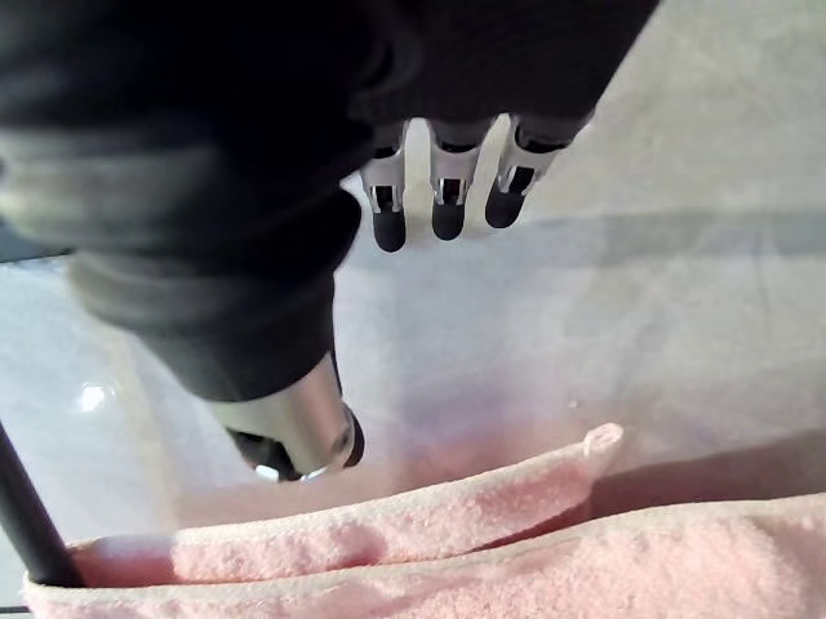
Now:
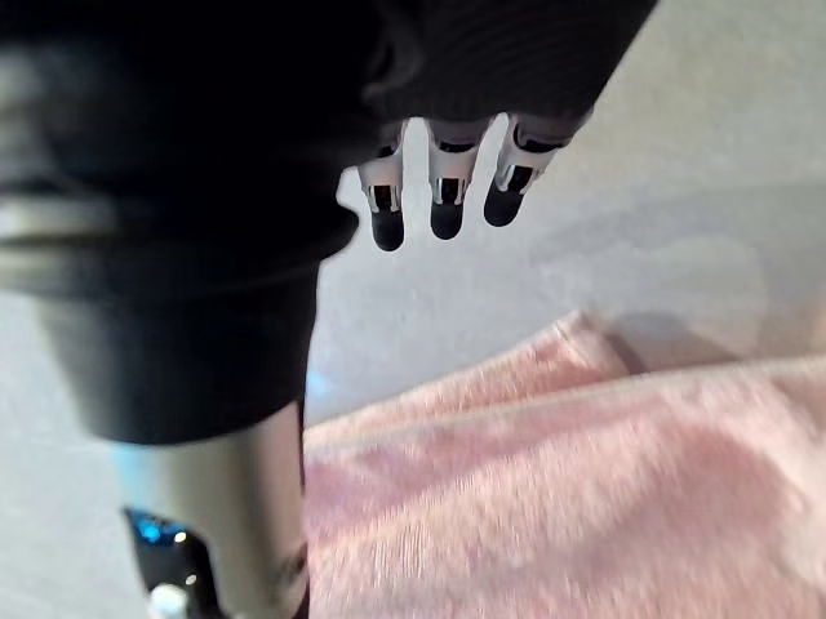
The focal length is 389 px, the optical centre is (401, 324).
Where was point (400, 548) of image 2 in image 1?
hidden
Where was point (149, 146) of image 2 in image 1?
on the gripper
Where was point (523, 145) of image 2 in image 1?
on the gripper
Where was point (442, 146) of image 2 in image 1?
on the gripper
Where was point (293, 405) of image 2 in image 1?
on the gripper
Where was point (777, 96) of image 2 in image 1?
out of view
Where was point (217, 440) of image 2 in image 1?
on the gripper
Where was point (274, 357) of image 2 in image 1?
on the gripper
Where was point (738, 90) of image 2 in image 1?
out of view
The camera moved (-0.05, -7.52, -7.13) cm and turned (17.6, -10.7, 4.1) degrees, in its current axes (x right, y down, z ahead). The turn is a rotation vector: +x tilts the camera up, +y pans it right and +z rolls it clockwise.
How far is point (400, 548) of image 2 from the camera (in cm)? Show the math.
In image 1: hidden, so can't triangulate
Depth by eye: about 25.4 cm
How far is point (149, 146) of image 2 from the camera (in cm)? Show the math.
In image 1: it moves with the camera, so can't triangulate
Depth by eye: about 4.1 cm
